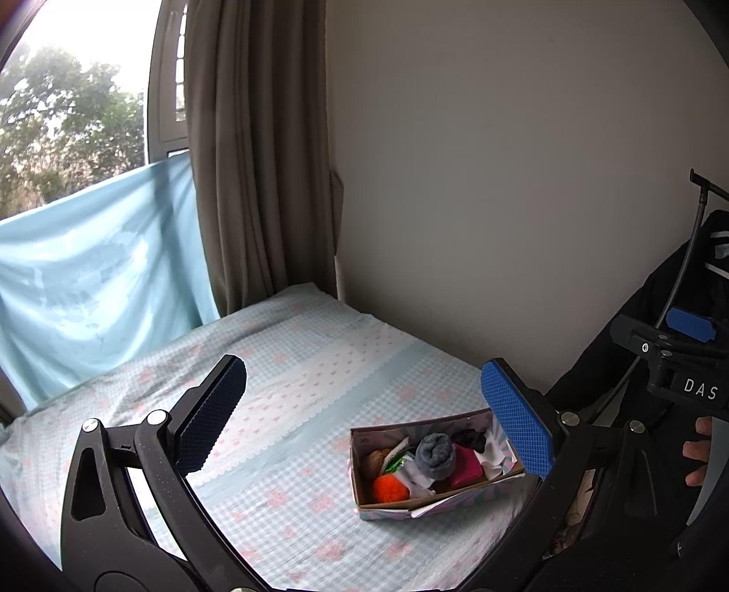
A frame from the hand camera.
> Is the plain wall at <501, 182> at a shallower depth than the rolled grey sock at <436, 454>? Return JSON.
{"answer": false}
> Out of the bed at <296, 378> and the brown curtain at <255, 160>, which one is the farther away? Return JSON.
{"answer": "brown curtain"}
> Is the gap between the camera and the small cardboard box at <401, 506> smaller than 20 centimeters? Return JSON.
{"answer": false}
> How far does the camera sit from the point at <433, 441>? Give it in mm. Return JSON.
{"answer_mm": 468}
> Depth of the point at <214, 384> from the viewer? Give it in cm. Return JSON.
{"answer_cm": 8.7}
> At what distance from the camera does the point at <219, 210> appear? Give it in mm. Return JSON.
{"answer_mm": 849}
